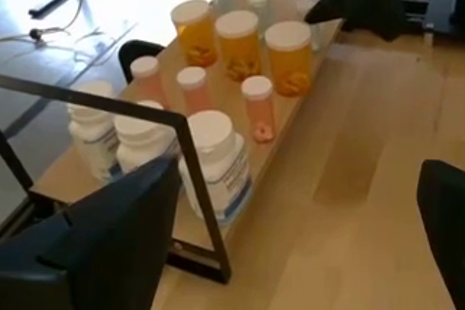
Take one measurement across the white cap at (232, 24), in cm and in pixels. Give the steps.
Actual span ≈ 4.2 cm
Endpoints: (216, 24), (257, 24)
Apparent span = 257 − 216 = 41 px
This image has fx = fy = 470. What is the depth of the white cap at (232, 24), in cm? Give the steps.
Distance = focal length × actual span ÷ apparent span = 470 × 4.2 ÷ 41 = 48.1 cm
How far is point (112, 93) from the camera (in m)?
0.394
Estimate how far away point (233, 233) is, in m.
0.421
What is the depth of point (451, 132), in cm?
48.3
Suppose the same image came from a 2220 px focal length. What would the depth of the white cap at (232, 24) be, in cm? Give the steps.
Distance = focal length × actual span ÷ apparent span = 2220 × 4.2 ÷ 41 = 227.4 cm
